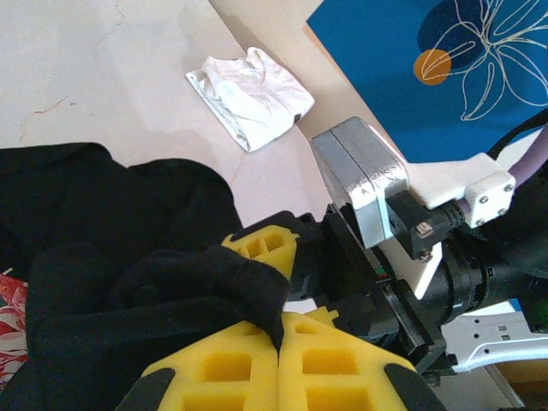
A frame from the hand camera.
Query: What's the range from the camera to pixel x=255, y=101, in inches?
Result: 21.5 in
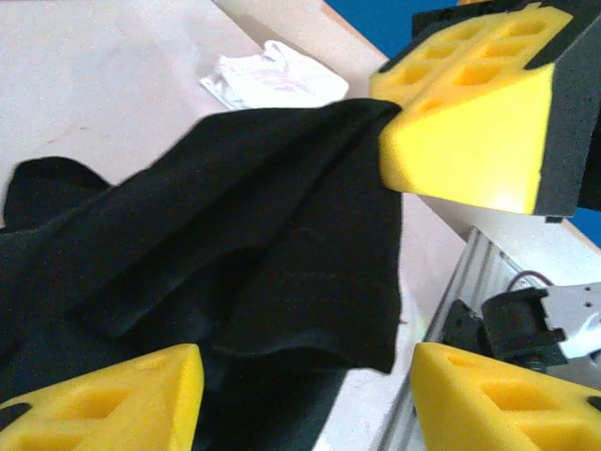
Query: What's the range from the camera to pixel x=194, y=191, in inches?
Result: 3.3 in
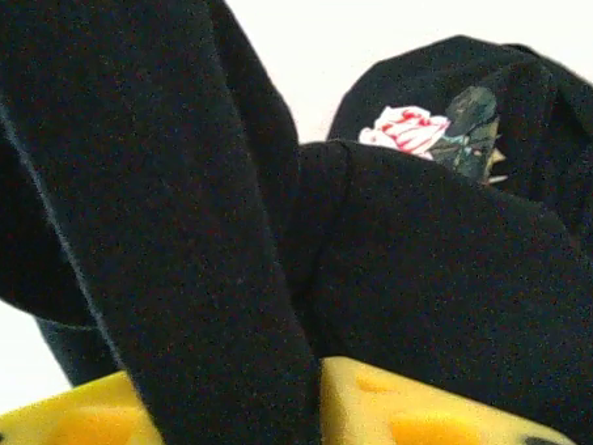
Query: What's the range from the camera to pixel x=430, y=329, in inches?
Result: 5.7 in
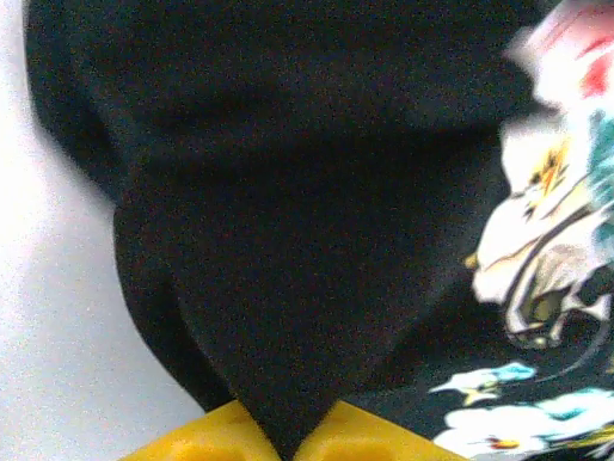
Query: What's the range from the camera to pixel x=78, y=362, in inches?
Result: 6.2 in
